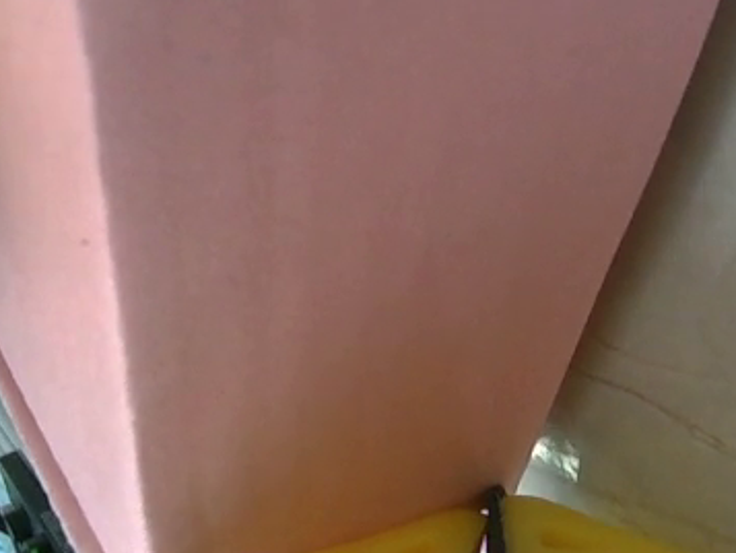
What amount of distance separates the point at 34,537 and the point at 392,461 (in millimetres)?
435

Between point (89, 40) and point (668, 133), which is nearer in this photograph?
point (89, 40)

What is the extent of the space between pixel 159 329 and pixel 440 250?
21mm

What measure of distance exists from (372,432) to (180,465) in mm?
16

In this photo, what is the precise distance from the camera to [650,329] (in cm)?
7.5

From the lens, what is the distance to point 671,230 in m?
0.069

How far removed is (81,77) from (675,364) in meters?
0.056

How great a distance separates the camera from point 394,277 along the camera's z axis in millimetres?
62

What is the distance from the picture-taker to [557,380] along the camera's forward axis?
0.080 meters

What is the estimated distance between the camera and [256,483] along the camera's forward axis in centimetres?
7.1

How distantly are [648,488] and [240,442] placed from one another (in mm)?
43

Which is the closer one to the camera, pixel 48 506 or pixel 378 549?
pixel 378 549

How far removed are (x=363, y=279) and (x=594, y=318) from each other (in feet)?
0.101

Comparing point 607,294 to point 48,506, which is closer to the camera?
point 607,294

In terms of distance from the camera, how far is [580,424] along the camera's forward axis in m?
0.088

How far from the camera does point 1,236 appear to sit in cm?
8.2

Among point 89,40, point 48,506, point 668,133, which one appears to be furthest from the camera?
point 48,506

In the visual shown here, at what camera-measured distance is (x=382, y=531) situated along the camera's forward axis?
83mm

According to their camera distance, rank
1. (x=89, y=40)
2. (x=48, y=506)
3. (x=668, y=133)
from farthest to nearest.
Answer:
(x=48, y=506) > (x=668, y=133) > (x=89, y=40)

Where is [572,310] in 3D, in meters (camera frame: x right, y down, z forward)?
(0.019, 0.003, 0.074)

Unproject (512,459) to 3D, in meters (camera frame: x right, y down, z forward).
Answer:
(0.015, 0.019, 0.086)

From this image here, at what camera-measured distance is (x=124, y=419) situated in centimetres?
6.3

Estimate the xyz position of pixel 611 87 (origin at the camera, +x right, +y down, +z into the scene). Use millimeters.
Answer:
(18, -14, 58)
